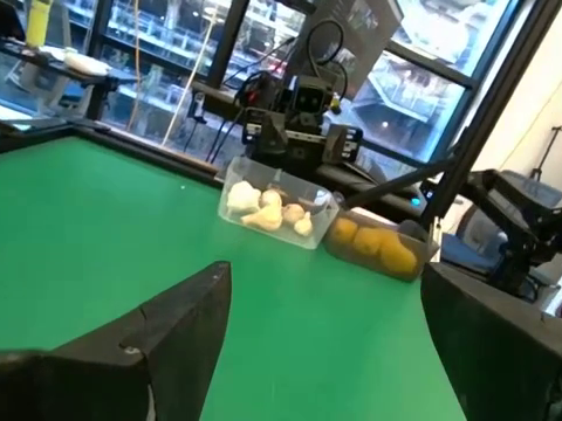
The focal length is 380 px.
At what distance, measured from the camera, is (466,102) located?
131.70 inches

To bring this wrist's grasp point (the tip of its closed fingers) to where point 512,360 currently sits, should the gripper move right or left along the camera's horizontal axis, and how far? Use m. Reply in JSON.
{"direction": "right", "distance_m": 0.031}

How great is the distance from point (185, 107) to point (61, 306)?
91.1cm

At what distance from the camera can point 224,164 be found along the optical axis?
2.758 ft

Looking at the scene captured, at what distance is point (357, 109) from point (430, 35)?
84.6cm

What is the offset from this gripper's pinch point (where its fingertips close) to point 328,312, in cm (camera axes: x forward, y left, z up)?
(36.2, -4.6, -10.8)

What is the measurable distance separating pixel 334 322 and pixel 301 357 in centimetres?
9.3

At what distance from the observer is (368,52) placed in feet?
4.446

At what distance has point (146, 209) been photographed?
1.789 ft

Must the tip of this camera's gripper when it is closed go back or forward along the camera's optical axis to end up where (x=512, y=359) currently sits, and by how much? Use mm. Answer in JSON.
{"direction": "back", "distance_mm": 38}

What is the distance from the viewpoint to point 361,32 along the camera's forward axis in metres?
1.223

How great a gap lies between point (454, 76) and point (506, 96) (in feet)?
9.794

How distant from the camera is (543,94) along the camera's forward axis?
2.909 metres

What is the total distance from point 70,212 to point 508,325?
491 millimetres

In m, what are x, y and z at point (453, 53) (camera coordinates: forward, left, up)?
(3.234, -1.498, 1.364)

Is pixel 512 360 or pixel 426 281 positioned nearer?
pixel 512 360

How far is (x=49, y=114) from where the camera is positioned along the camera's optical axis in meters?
2.793

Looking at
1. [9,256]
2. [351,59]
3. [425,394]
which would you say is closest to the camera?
[9,256]

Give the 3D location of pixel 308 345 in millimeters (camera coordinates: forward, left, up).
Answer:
(396, -29, -142)

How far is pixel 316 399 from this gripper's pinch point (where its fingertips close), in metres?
0.267

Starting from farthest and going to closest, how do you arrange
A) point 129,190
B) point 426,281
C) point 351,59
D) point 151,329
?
1. point 351,59
2. point 129,190
3. point 426,281
4. point 151,329

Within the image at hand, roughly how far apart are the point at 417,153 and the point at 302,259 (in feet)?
10.754

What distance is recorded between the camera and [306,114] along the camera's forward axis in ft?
1.894

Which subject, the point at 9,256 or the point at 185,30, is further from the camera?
the point at 185,30

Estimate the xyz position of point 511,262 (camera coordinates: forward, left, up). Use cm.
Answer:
(79.0, -49.3, -11.2)

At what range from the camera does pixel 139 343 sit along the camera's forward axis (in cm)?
6.1

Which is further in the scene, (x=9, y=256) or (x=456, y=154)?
(x=456, y=154)
